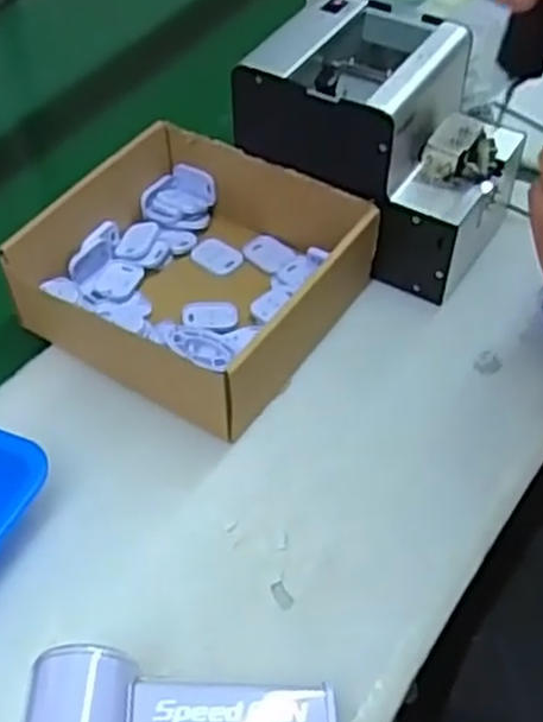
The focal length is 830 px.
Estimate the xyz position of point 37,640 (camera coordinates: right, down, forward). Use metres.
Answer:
(-0.132, 0.158, 0.454)

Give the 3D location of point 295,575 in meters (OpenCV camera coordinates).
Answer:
(0.014, 0.127, 0.481)

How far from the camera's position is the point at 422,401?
0.565 metres

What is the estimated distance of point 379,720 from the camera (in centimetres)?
42.0

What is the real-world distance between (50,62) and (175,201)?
45.2 cm

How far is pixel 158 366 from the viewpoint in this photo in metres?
0.548

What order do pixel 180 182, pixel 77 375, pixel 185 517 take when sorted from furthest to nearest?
pixel 180 182 > pixel 77 375 > pixel 185 517

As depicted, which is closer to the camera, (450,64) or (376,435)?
(376,435)

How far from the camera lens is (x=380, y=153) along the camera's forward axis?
0.570 metres

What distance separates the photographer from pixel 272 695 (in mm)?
399

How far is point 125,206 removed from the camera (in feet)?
2.168

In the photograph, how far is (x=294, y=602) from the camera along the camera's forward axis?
1.542ft

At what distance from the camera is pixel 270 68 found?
0.583 meters

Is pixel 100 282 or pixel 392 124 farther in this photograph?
pixel 100 282

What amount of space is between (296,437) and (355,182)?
18.5cm

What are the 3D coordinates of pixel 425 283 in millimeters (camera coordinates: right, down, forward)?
(114, -56, 620)

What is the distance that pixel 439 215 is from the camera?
1.941ft

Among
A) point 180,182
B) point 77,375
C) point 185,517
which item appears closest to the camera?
point 185,517

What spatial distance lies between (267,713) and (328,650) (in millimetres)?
65

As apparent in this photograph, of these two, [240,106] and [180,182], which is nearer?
[240,106]

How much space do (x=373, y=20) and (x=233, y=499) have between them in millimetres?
382

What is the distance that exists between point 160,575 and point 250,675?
0.081 metres

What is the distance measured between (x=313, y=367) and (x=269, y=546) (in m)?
0.144
